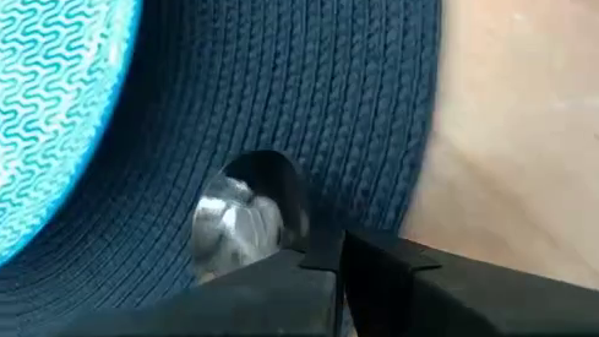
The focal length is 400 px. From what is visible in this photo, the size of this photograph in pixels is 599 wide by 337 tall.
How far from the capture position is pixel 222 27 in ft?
0.471

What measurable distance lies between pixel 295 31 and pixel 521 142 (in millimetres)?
78

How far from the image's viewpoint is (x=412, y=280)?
6.1 cm

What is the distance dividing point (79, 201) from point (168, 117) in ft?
0.165

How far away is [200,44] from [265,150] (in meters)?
0.052

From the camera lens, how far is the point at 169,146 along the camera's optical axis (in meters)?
0.147

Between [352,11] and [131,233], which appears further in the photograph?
[131,233]

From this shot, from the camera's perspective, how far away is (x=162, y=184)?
14.6cm

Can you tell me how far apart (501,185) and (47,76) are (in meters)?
0.171

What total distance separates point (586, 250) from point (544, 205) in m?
0.016

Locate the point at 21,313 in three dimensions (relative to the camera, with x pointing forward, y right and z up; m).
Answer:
(0.170, -0.117, -0.061)

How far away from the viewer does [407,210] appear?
119 millimetres

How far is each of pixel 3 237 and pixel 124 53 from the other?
84 millimetres

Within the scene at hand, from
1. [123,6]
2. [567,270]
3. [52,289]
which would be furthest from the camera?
[52,289]

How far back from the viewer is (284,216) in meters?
0.120

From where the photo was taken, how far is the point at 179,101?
14.7 centimetres

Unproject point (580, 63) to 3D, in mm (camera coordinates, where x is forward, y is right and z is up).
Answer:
(109, 78, 29)

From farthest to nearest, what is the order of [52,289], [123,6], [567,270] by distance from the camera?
[52,289], [123,6], [567,270]

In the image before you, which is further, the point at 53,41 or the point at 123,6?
the point at 53,41

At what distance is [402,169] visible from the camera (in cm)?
11.8

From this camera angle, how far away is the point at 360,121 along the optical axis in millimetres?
122

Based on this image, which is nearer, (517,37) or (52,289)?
(517,37)

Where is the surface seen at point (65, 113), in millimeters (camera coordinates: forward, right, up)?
(153, -88, 21)
